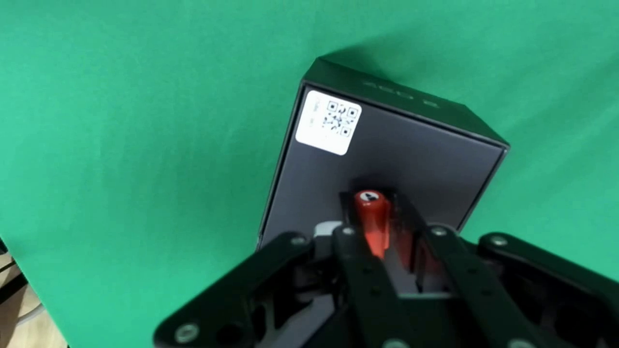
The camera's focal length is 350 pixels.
larger camera distance the red cap at (375,217) or the surface at (492,40): The surface at (492,40)
lens-to-surface at (58,80) distance: 24.7 cm
the surface at (55,90) observed depth: 25.0 cm
which farther the surface at (56,147) vs the surface at (253,47): The surface at (56,147)
